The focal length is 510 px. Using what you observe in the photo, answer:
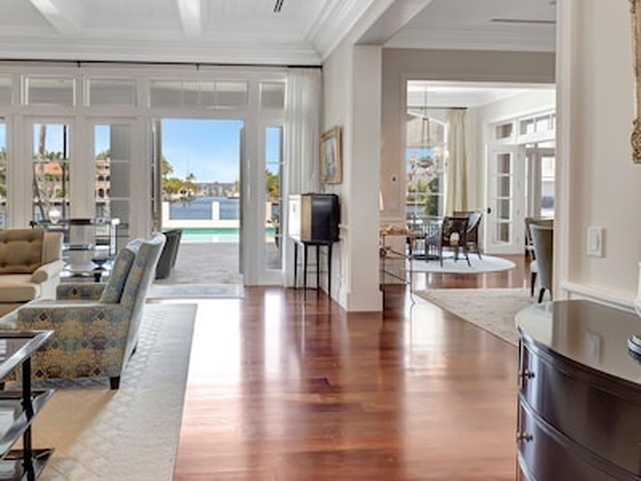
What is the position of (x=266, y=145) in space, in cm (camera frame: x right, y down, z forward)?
(-76, -133, 698)

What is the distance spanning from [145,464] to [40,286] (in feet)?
9.36

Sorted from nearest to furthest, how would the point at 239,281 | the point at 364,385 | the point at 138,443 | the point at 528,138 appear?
the point at 138,443 < the point at 364,385 < the point at 239,281 < the point at 528,138

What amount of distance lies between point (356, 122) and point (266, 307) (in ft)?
7.38

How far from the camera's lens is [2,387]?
2.74m

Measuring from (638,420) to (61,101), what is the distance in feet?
23.0

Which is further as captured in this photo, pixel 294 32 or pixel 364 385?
pixel 294 32

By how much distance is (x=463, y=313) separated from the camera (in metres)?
5.81

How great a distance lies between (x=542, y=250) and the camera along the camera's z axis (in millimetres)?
5738

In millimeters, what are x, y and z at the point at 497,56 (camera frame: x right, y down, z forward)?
(2201, -2329, 6622)

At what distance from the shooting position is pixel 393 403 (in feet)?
11.1

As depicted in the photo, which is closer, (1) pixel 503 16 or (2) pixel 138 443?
(2) pixel 138 443

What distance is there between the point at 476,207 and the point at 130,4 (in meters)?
8.67

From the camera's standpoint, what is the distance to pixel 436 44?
20.9 ft

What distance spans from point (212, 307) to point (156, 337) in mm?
1223

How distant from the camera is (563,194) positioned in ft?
7.22

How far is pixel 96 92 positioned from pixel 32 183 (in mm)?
1493

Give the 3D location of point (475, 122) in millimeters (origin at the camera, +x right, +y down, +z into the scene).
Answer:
(3431, -2688, 11905)

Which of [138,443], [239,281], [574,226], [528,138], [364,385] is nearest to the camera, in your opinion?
[574,226]

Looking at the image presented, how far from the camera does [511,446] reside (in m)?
2.90

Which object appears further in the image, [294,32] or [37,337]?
[294,32]

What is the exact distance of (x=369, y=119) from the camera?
5.46 metres

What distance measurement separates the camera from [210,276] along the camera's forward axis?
7511 mm
